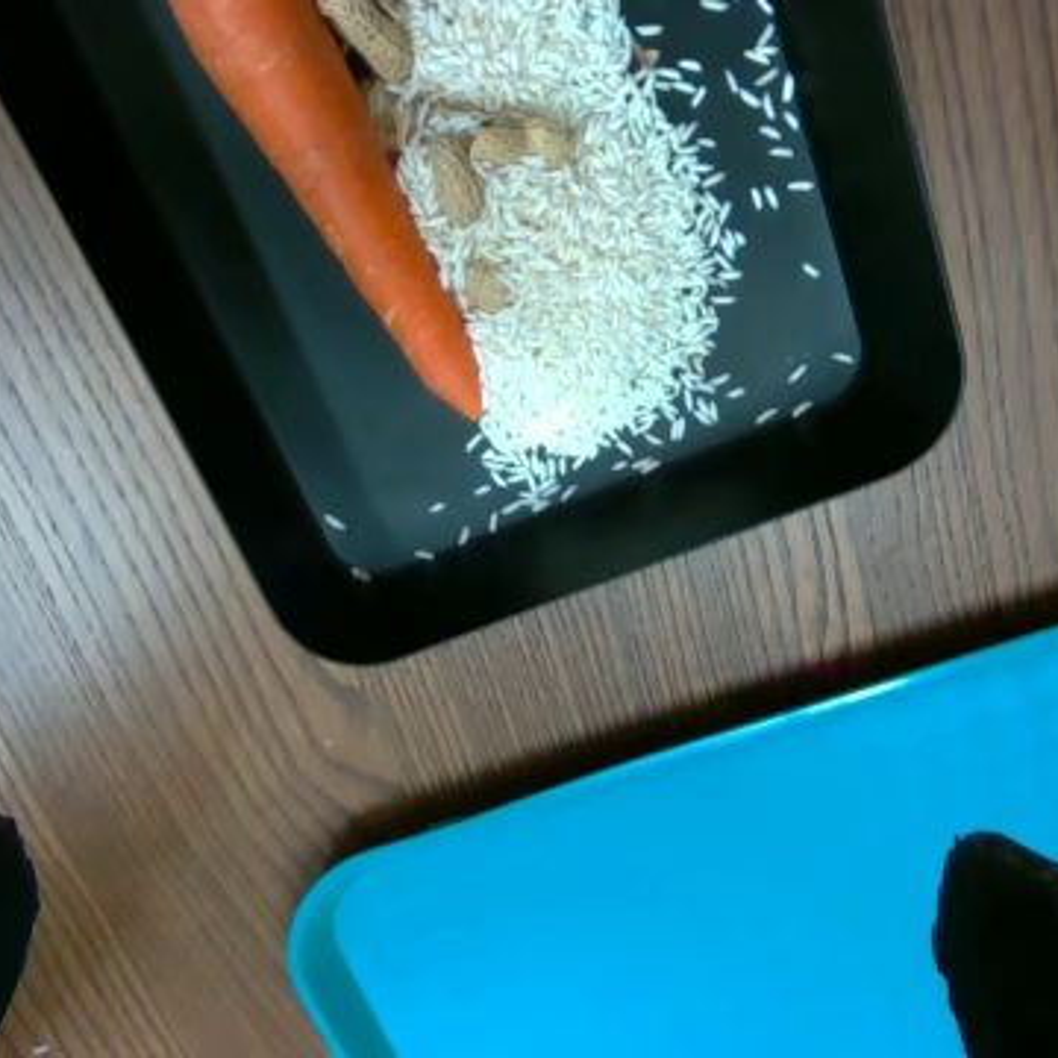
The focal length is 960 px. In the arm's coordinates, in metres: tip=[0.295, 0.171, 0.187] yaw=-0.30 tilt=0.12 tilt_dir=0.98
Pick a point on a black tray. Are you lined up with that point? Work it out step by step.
Black tray: at (213, 265)
Going straight down, the gripper lands at: (465, 423)
Error right in the image ~ -0.069 m
Error up in the image ~ 0.044 m
Image right, in the arm's axes = (cos(yaw), sin(yaw)) = (cos(-0.30), sin(-0.30)) = (0.955, -0.296)
Image up, in the arm's axes = (-sin(yaw), cos(yaw)) = (0.296, 0.955)
Move = error right * image right + error up * image up = -0.069 * (0.955, -0.296) + 0.044 * (0.296, 0.955) = (-0.053, 0.062) m
Goal = tip + move = (0.295, 0.171) + (-0.053, 0.062) = (0.242, 0.233) m
Length of the move = sqrt((-0.053)**2 + 0.062**2) = 0.082 m
Lined up (within 0.02 m)? 0.082 >= 0.02, so no
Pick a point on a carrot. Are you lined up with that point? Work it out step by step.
Carrot: at (265, 45)
Going straight down, the gripper lands at: (465, 423)
Error right in the image ~ -0.046 m
Error up in the image ~ 0.095 m
Image right, in the arm's axes = (cos(yaw), sin(yaw)) = (cos(-0.30), sin(-0.30)) = (0.955, -0.296)
Image up, in the arm's axes = (-sin(yaw), cos(yaw)) = (0.296, 0.955)
Move = error right * image right + error up * image up = -0.046 * (0.955, -0.296) + 0.095 * (0.296, 0.955) = (-0.016, 0.104) m
Goal = tip + move = (0.295, 0.171) + (-0.016, 0.104) = (0.279, 0.275) m
Length of the move = sqrt((-0.016)**2 + 0.104**2) = 0.105 m
Lined up (within 0.02 m)? 0.105 >= 0.02, so no
